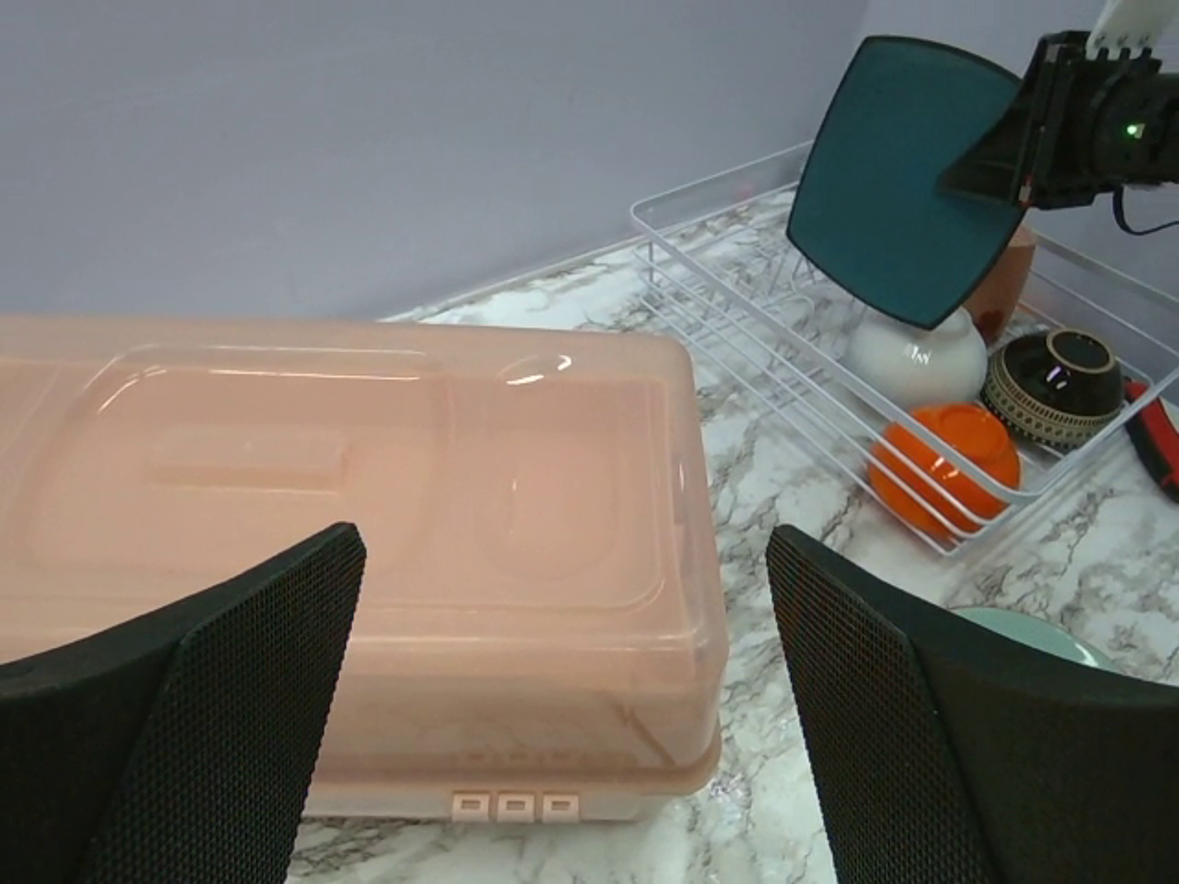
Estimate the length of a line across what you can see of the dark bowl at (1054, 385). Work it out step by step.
Actual size ≈ 9.9 cm
Edges: (1012, 341), (1100, 430)
Apparent size = √((1100 − 1012)² + (430 − 341)²) = 125 px
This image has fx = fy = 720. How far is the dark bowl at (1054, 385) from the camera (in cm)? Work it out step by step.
Depth = focal length × actual size ÷ apparent size = 720 × 9.9 ÷ 125 = 57.0 cm
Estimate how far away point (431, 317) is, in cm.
71.4
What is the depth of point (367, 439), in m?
0.325
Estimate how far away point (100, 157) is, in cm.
49.3
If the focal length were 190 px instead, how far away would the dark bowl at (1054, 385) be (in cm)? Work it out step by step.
Depth = focal length × actual size ÷ apparent size = 190 × 9.9 ÷ 125 = 15.0 cm
